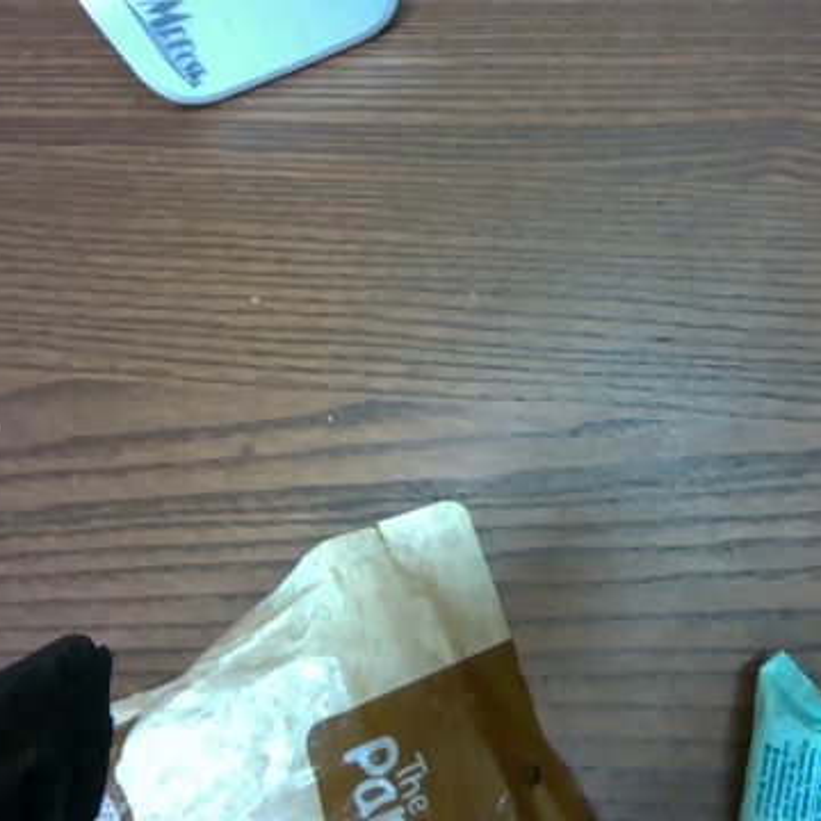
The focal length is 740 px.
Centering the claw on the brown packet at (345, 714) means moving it 4 centimetres to the left and 8 centimetres down.
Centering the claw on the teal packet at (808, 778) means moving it 7 centimetres to the right and 8 centimetres down.
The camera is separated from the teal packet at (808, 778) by 18 centimetres.
